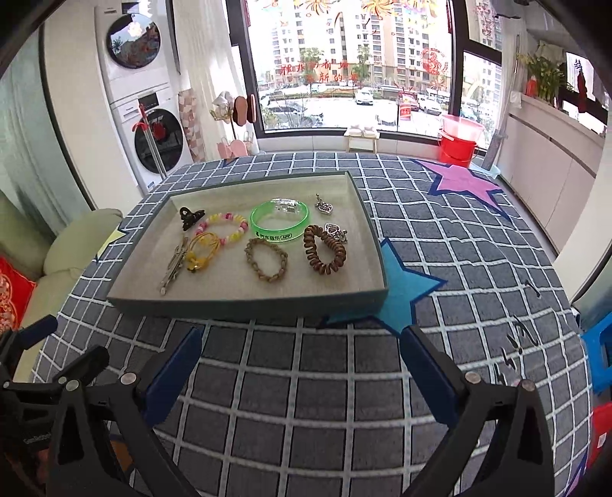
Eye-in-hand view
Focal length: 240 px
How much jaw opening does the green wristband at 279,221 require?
My estimate is 0.074 m.

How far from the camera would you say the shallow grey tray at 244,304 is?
Looks like 0.183 m.

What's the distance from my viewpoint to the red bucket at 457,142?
Around 1.288 m.

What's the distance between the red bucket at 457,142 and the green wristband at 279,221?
Roughly 1.761 m.

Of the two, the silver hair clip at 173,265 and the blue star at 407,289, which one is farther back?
The silver hair clip is further away.

